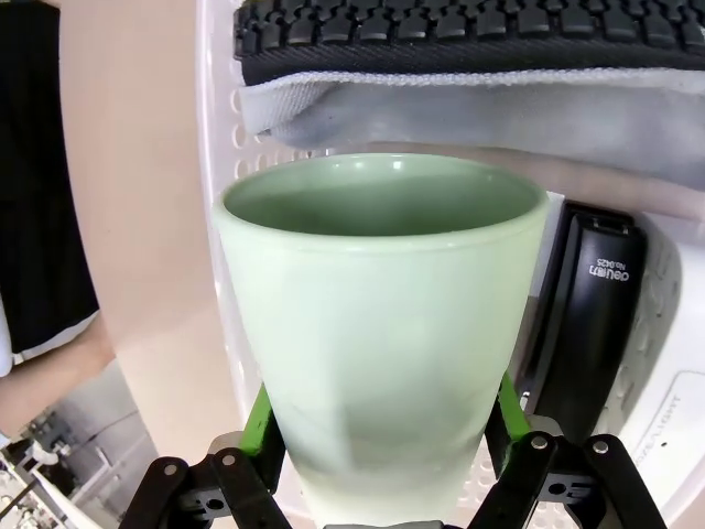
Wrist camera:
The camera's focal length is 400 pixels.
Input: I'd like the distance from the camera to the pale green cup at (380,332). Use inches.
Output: 2.9 inches.
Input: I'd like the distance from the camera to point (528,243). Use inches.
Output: 2.9 inches.
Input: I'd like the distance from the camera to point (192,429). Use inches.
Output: 13.4 inches.
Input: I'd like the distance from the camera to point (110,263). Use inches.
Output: 11.2 inches.
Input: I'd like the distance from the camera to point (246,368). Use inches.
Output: 6.4 inches.
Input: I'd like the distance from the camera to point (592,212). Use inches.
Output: 5.6 inches.
